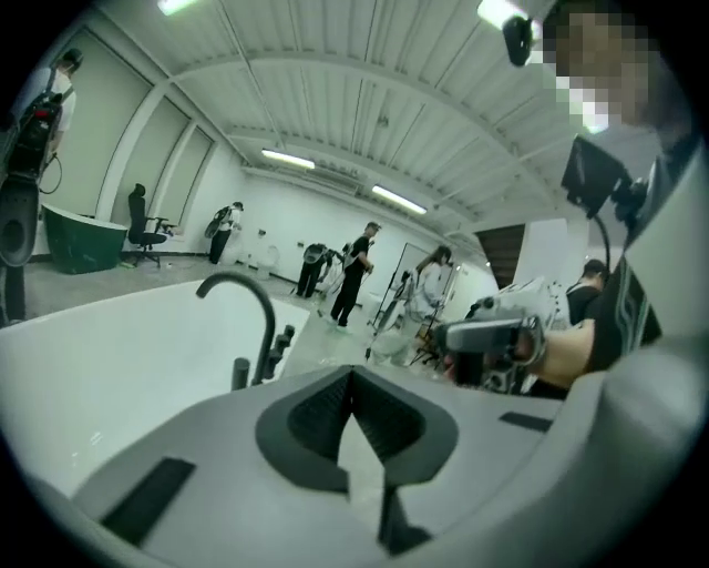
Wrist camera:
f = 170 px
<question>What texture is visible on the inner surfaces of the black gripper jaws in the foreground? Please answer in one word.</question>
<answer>Ridged</answer>
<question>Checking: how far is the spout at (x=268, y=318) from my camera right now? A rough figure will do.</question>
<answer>Close to 0.3 m.</answer>
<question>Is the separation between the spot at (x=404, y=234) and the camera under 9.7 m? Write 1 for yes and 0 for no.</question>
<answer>1</answer>
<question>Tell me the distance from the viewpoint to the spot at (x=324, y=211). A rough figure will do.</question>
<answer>Looks like 4.0 m.</answer>
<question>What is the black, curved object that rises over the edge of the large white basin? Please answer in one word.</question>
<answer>Faucet</answer>
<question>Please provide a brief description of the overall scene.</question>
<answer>The photograph is a wide-angle view of a bright, white-walled room with a ribbed ceiling and strip lights, in which several people are standing, some wearing backpack-like equipment. A pale gripper with black jaws occupies the foreground beside a large white tub. A dark green tub and a black office chair stand near the tall panels on the left.</answer>
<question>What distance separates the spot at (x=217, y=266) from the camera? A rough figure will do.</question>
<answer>Maybe 3.2 m.</answer>
